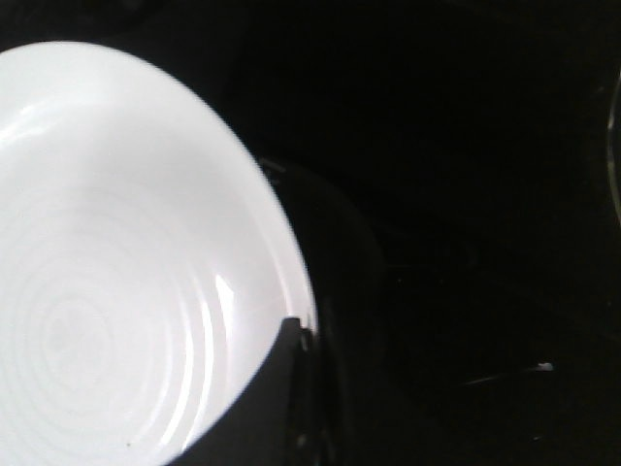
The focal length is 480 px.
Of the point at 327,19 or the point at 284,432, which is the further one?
the point at 327,19

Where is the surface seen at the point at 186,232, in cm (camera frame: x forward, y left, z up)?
(14.2, 3.6, -0.3)

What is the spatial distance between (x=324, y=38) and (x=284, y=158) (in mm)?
54

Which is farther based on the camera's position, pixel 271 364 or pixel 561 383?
pixel 561 383

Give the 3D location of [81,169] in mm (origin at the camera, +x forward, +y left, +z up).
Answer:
(148, 69, 16)

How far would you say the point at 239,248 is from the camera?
5.37 inches

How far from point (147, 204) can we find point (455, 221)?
4.58 inches

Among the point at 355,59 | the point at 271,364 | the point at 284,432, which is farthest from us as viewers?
the point at 355,59

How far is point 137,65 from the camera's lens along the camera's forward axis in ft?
0.452

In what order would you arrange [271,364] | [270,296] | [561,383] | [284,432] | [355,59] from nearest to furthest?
[284,432] → [271,364] → [270,296] → [561,383] → [355,59]

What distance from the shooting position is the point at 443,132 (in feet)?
0.629

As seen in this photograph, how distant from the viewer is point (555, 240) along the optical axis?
0.596 feet

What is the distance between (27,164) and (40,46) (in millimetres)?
37

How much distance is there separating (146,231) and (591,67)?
173 millimetres

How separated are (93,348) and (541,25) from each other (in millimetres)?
198

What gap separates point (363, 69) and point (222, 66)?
6.3 cm

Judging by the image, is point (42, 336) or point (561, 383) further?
point (561, 383)

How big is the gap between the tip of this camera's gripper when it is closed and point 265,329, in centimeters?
2.0

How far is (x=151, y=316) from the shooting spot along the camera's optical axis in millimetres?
142

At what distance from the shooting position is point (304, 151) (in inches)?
7.95

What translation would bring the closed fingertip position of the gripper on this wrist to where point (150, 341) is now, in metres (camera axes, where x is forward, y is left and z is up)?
(0.025, 0.049, -0.003)

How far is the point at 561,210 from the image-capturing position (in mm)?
182

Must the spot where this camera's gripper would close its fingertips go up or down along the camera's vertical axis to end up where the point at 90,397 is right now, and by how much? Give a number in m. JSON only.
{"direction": "down", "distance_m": 0.020}

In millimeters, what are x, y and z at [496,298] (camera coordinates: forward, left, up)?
(185, -73, -30)

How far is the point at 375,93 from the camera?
0.197 meters

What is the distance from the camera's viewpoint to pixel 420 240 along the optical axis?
0.192 metres

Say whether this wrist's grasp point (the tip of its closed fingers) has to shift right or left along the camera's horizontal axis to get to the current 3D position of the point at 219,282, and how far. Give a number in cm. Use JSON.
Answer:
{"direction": "left", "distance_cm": 2.8}
